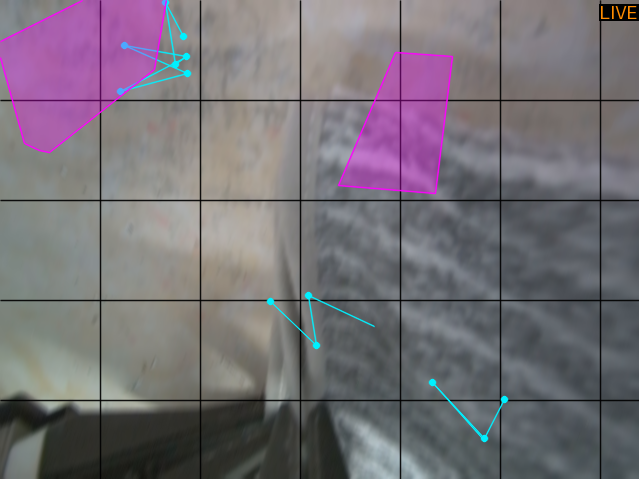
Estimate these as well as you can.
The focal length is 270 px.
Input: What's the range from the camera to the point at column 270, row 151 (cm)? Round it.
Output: about 10 cm
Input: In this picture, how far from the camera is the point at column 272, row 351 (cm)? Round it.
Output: about 10 cm
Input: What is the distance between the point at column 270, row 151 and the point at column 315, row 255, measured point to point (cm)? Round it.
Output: about 4 cm
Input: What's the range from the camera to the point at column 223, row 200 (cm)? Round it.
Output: about 11 cm
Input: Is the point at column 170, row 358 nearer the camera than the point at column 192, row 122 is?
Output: no
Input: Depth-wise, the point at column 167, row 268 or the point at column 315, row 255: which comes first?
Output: the point at column 315, row 255
